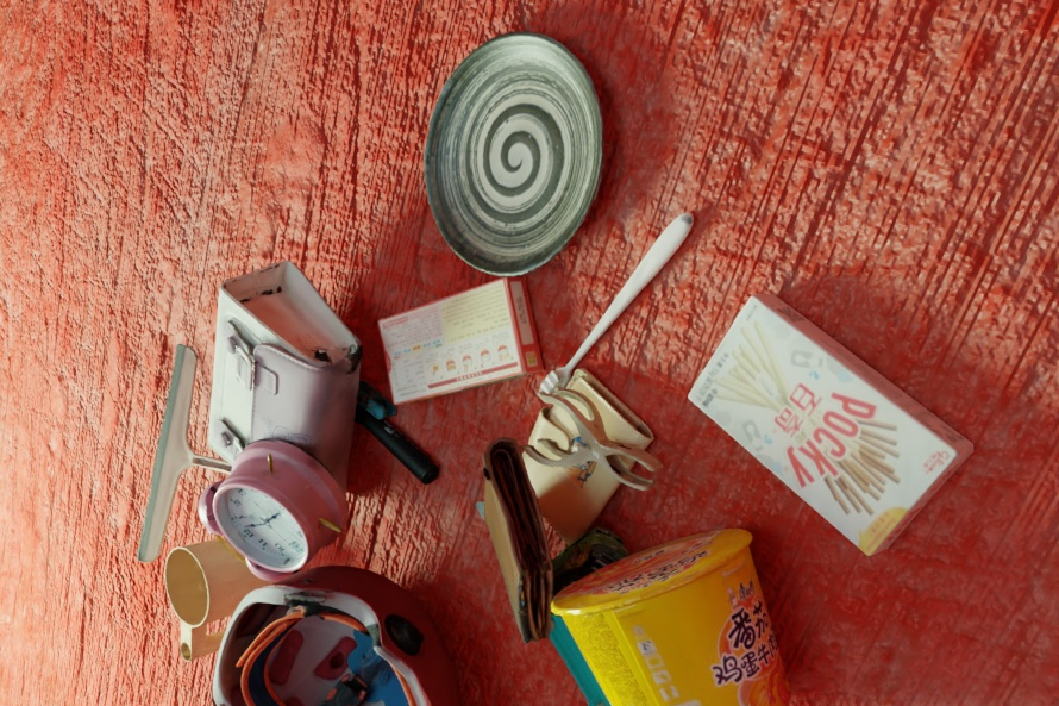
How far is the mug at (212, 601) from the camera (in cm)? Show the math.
Edge pixels: (248, 568), (179, 654)
Physical size parallel to the image plane ≈ 11.5 cm
Apparent size = √((248 − 179)² + (654 − 568)²) = 110 px
Focal length ≈ 1090 px
Depth = focal length × physical size / apparent size = 1090 × 11.5 / 110 = 114.0 cm
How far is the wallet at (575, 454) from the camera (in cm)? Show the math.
Edge pixels: (544, 519), (648, 426)
Physical size parallel to the image plane ≈ 10.5 cm
Apparent size = √((648 − 544)² + (519 − 426)²) = 140 px
Depth = focal length × physical size / apparent size = 1090 × 10.5 / 140 = 81.8 cm
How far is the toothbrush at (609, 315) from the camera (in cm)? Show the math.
Edge pixels: (691, 214), (546, 393)
Physical size parallel to the image plane ≈ 16.5 cm
Apparent size = √((691 − 546)² + (393 − 214)²) = 230 px
Depth = focal length × physical size / apparent size = 1090 × 16.5 / 230 = 78.2 cm
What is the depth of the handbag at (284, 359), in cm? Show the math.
Edge pixels: (227, 280), (343, 485)
Physical size parallel to the image plane ≈ 21.6 cm
Apparent size = √((343 − 227)² + (485 − 280)²) = 236 px
Depth = focal length × physical size / apparent size = 1090 × 21.6 / 236 = 99.8 cm
